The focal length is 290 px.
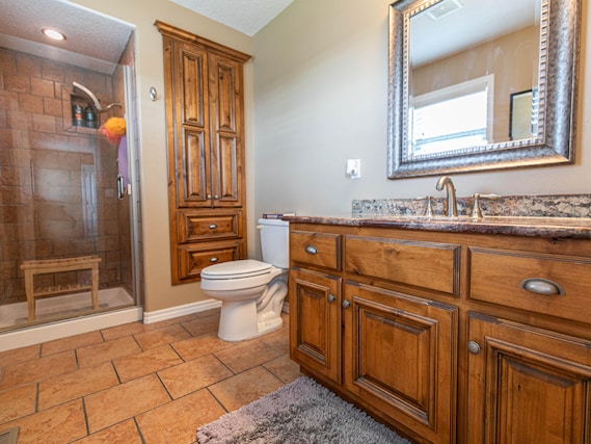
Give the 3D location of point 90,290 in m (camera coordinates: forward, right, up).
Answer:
(2.46, -1.65, -0.56)

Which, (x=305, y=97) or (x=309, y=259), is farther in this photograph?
(x=305, y=97)

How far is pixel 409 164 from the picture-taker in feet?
4.92

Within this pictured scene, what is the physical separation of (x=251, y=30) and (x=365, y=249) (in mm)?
2441

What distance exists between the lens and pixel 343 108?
1.85m

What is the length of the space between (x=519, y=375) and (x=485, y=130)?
3.20 feet

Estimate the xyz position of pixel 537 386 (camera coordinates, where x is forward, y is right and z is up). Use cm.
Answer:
(68, 58, -39)

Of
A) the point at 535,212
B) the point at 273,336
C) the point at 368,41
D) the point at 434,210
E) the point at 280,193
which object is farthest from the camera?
the point at 280,193

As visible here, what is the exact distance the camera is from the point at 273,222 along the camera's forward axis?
2.18m

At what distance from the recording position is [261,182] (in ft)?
8.85

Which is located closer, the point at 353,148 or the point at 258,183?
the point at 353,148

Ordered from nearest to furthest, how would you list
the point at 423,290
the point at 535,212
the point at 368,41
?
the point at 423,290
the point at 535,212
the point at 368,41

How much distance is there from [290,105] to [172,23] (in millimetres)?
1070

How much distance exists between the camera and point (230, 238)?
8.71 feet

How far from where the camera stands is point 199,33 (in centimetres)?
241

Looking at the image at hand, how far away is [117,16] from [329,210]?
1.99 m

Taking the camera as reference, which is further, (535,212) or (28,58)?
(28,58)

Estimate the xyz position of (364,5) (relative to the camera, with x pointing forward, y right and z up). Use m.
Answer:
(1.69, 0.40, 1.25)

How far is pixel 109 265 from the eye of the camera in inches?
107

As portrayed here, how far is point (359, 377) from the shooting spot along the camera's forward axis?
1125mm

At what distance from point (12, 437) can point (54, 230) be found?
1922 mm

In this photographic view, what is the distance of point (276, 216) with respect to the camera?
223cm

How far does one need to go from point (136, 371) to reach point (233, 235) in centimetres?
129
